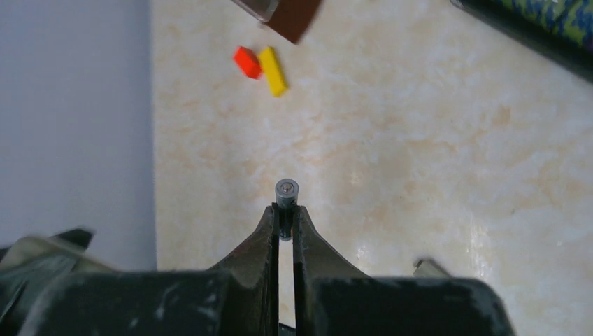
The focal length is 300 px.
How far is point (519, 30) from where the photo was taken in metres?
0.257

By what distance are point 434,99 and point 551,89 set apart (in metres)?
0.098

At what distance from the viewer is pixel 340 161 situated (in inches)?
15.55

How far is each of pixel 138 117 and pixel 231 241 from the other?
1.398ft

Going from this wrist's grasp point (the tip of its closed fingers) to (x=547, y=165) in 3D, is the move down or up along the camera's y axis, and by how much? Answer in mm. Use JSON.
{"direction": "up", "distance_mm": 25}

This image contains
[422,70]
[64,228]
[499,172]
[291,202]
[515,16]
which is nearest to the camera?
[291,202]

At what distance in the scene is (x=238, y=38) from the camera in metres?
0.519

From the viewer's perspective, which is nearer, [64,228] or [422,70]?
[422,70]

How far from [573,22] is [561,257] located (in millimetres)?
192

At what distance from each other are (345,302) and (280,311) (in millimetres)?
56

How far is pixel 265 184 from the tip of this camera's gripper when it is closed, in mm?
333

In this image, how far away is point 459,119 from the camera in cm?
31.0

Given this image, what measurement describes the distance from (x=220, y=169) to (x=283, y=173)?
0.149 m

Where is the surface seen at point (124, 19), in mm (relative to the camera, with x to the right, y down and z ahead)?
(-413, -361, 716)

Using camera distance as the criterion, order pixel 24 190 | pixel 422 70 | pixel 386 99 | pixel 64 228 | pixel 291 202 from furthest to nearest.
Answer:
pixel 64 228 > pixel 24 190 > pixel 386 99 > pixel 422 70 > pixel 291 202

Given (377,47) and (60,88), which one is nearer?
(377,47)

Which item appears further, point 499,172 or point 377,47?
point 377,47

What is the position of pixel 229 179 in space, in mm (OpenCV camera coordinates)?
(-119, 17, 534)

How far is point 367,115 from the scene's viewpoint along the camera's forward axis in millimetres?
372

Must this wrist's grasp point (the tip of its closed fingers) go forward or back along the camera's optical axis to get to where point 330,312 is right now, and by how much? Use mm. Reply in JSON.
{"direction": "back", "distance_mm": 116}

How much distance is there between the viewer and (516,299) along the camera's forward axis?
28.0 centimetres

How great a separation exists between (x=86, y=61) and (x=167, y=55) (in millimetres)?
174

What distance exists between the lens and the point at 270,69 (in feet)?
1.488

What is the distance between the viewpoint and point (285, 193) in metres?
0.127

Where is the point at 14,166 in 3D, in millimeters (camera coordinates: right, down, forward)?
(-524, -7, 555)

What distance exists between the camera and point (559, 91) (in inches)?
10.29

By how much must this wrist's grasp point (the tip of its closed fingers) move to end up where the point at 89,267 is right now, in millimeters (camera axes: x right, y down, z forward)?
(-154, 53, 79)
